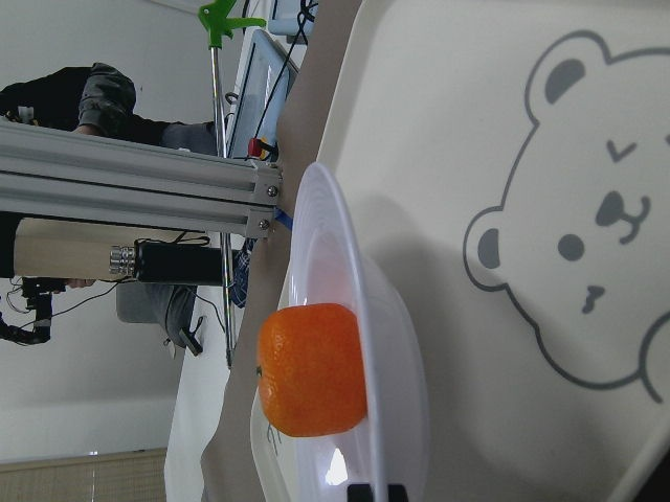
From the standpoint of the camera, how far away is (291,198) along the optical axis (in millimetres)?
412

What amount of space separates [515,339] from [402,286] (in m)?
0.08

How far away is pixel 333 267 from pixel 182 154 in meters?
0.21

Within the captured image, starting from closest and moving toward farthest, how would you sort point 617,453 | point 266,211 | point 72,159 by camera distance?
point 617,453, point 72,159, point 266,211

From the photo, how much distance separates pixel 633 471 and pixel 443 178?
14.4 centimetres

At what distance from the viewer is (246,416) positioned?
1.565 feet

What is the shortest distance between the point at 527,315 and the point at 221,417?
0.46 m

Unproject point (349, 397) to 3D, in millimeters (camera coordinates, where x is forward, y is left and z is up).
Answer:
(193, -5, -59)

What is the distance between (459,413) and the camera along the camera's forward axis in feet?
0.69

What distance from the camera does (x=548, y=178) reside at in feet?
0.59

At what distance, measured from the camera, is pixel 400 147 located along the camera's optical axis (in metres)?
0.27

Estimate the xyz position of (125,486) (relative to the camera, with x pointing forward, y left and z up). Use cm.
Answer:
(200.6, 87.8, -98.8)

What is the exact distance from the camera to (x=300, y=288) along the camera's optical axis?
308 mm

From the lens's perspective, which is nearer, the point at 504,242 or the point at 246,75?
the point at 504,242

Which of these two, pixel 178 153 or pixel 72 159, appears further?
pixel 178 153

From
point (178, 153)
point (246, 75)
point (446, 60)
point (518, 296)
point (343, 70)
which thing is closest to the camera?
point (518, 296)

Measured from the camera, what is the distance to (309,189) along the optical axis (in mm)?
275

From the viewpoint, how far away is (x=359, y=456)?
8.80 inches

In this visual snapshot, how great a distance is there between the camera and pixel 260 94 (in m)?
0.82

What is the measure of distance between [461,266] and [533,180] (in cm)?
5.1

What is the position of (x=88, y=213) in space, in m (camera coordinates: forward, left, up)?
(0.384, 0.196, 0.028)

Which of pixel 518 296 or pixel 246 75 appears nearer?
pixel 518 296

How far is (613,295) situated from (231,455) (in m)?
0.45
